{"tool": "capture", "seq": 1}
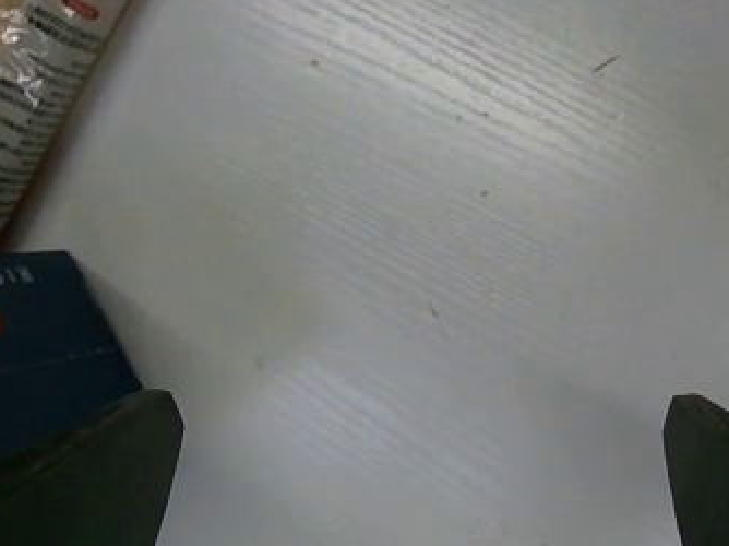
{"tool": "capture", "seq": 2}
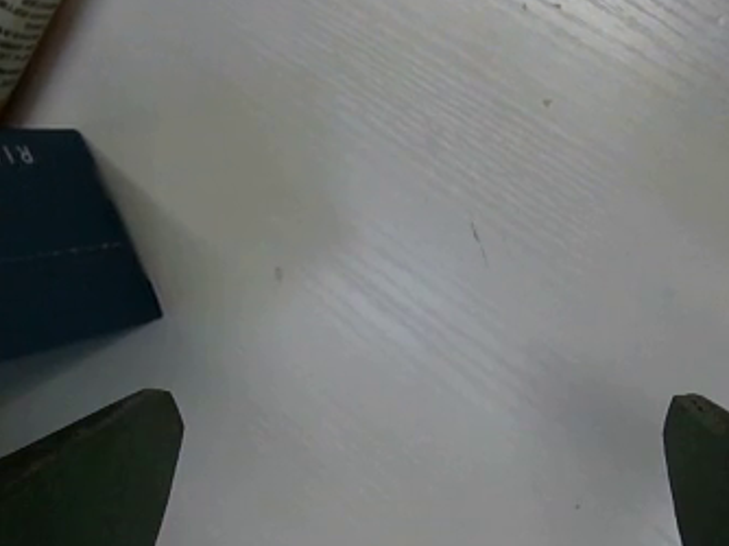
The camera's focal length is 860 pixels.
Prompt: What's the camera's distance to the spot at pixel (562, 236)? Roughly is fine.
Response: In this image, the depth of the spot at pixel (562, 236) is roughly 238 millimeters.

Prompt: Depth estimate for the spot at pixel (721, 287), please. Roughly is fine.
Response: Relative to the camera, the spot at pixel (721, 287) sits at a depth of 218 millimeters.

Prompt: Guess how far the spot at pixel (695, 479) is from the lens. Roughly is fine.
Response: The spot at pixel (695, 479) sits 127 millimeters from the camera.

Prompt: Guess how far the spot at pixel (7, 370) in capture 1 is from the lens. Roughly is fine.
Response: Relative to the camera, the spot at pixel (7, 370) in capture 1 sits at a depth of 295 millimeters.

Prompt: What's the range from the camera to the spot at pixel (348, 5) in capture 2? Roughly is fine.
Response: Looking through the camera, the spot at pixel (348, 5) in capture 2 is about 259 millimeters away.

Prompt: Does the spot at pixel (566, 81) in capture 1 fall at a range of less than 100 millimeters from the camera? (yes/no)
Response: No.

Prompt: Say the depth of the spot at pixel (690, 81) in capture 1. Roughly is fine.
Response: Measured from the camera, the spot at pixel (690, 81) in capture 1 is 249 millimeters away.

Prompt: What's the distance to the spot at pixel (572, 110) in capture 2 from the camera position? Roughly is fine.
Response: The spot at pixel (572, 110) in capture 2 has a depth from the camera of 231 millimeters.

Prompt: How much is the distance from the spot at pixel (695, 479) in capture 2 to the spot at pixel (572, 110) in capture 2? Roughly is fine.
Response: The spot at pixel (572, 110) in capture 2 lies at a distance from the spot at pixel (695, 479) in capture 2 of about 129 millimeters.

